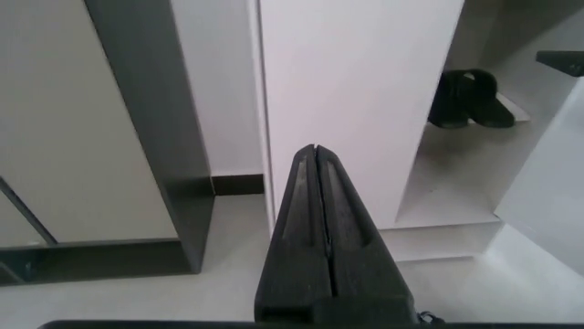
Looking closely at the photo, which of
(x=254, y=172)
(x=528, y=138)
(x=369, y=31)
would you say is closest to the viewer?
(x=369, y=31)

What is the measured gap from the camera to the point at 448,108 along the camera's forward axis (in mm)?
537

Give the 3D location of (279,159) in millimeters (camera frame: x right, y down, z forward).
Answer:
(-19, -15, 471)

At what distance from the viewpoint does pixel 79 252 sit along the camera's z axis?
666mm

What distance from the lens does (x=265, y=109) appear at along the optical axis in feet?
1.358

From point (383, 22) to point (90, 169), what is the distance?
0.463m

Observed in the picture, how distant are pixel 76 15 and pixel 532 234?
2.586 feet

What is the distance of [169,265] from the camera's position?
0.646 meters

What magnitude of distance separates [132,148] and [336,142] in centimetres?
30.1

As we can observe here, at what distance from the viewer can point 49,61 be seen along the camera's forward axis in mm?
336

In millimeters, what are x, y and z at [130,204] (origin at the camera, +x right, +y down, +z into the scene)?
(-276, 61, 509)

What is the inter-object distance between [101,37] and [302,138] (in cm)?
27.6

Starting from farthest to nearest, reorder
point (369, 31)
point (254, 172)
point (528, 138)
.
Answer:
1. point (254, 172)
2. point (528, 138)
3. point (369, 31)

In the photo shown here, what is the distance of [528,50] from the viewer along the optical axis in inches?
21.21

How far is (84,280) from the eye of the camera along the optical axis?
25.34 inches

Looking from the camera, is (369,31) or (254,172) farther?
(254,172)

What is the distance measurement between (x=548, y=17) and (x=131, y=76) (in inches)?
26.40

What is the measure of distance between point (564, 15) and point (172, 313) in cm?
87.4

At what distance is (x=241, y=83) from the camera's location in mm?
656

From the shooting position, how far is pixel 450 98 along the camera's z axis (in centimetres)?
55.8

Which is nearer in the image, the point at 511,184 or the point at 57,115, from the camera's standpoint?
the point at 57,115

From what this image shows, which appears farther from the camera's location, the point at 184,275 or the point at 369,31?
the point at 184,275

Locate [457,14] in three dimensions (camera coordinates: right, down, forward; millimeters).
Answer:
(196, -183, 350)
